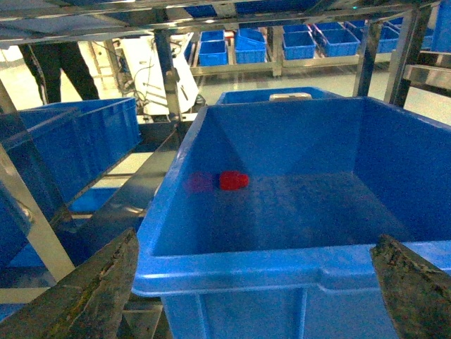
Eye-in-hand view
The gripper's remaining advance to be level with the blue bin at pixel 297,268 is 4 centimeters.
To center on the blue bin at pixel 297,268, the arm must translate right.
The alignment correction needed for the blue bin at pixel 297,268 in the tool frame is 3 centimeters to the right and 6 centimeters down.
